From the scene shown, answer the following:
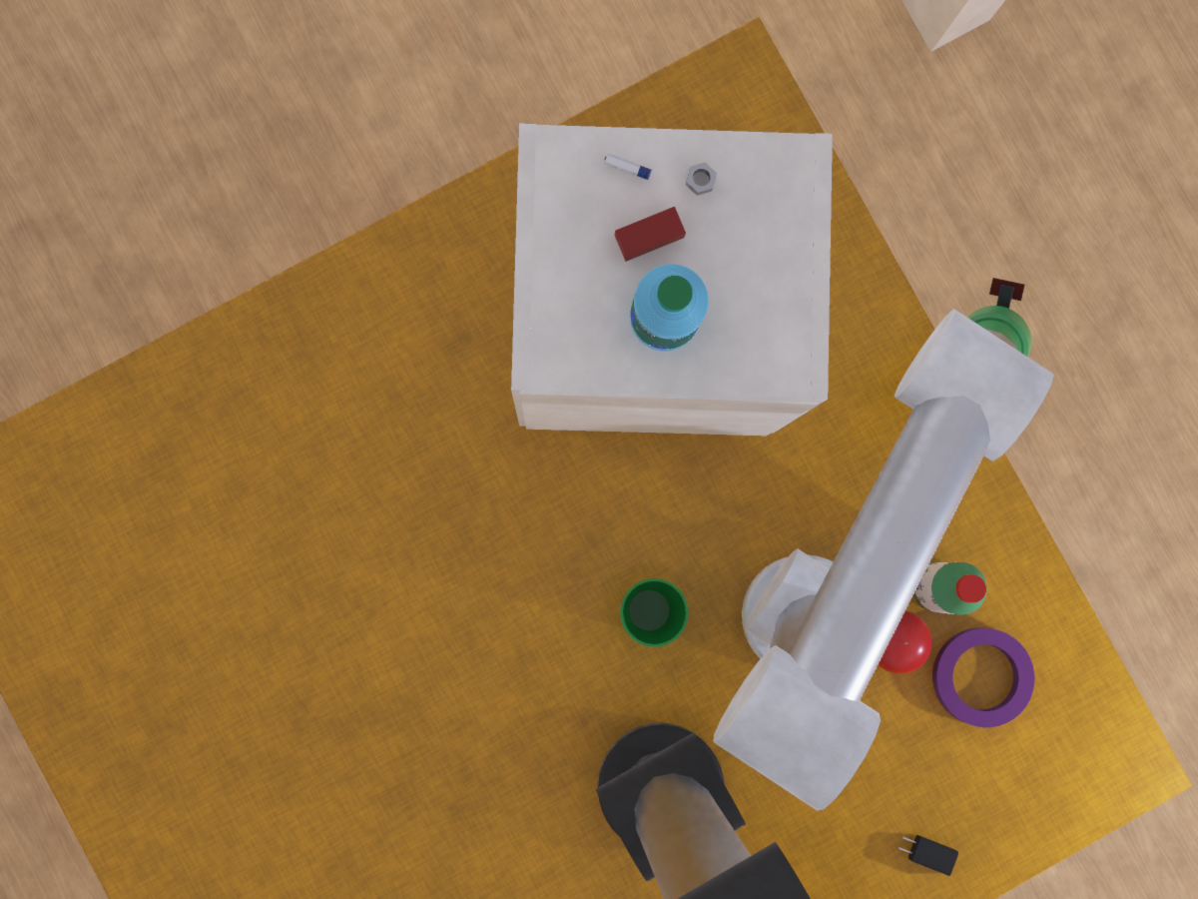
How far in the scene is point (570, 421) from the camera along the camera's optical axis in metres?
1.905

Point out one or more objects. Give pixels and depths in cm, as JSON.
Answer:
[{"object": "block", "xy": [650, 234], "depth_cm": 161.7}, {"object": "battery", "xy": [628, 166], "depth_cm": 163.4}]

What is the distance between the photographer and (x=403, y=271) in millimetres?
2039

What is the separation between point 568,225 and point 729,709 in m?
0.481

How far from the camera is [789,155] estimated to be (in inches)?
64.94

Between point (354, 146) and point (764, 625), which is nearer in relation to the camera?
point (764, 625)

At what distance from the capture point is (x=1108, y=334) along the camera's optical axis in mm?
2810

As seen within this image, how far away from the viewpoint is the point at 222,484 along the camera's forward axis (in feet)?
6.613

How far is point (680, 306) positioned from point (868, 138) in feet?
4.685

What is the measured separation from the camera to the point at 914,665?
196.8 cm

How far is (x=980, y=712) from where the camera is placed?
1.997 meters

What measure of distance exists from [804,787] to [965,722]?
1.536 feet

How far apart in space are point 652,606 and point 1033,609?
444 millimetres

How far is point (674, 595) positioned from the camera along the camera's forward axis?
195.2cm

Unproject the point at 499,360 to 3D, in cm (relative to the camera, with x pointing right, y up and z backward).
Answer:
(-11.6, 10.4, -203.4)

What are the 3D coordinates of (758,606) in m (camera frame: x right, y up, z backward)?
(0.176, -0.174, -1.931)

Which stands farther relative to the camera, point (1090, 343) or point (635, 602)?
point (1090, 343)
